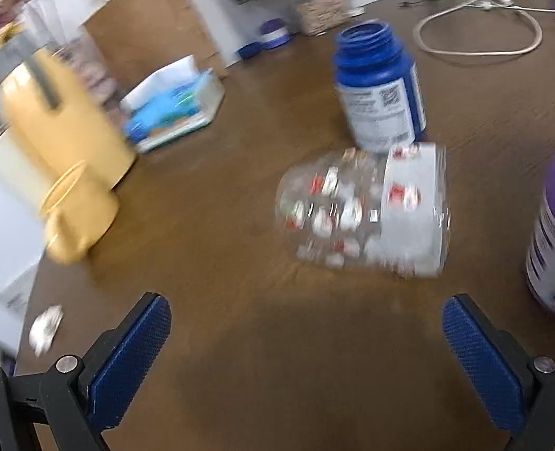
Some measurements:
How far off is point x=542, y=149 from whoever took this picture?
18.2 centimeters or so.
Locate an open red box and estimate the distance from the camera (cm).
The camera can't see the open red box from here.
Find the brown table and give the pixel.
x=298, y=393
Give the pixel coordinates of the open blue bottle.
x=379, y=88
